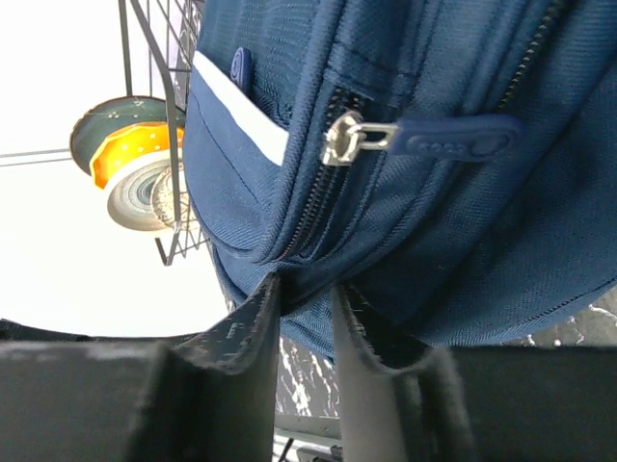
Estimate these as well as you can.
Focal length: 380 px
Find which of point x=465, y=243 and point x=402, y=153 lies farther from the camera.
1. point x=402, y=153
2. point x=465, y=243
2. point x=465, y=243
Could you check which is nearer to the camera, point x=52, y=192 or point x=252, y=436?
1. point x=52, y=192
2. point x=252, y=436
2. point x=252, y=436
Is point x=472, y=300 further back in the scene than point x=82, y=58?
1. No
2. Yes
1. No
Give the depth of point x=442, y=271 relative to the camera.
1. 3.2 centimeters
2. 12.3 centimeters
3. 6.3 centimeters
2. 12.3 centimeters
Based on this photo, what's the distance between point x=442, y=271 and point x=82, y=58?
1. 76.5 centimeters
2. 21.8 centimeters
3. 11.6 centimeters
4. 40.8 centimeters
1. 76.5 centimeters
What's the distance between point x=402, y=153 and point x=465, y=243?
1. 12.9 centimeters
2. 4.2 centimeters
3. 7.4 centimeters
2. 4.2 centimeters
